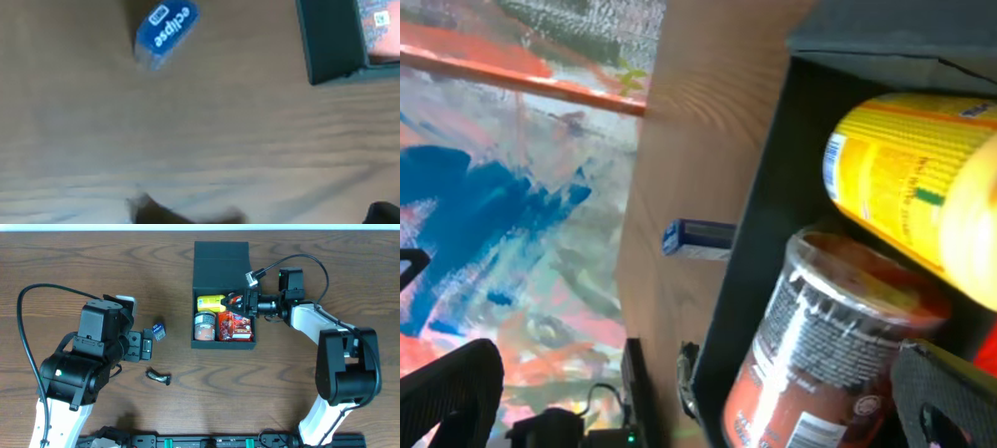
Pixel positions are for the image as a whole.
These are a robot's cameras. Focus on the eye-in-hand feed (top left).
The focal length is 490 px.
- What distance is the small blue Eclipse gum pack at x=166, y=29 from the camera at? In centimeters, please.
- The small blue Eclipse gum pack at x=166, y=29 sits about 28.3cm away.
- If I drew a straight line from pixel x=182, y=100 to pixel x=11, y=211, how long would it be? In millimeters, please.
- Roughly 144mm in a straight line.
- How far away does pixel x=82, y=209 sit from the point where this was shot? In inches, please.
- It's about 13.6in away.
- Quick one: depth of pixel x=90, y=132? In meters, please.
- It's roughly 0.350m from the lens.
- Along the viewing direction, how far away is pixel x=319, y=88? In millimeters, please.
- 376mm or so.
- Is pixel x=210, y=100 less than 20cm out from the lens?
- no
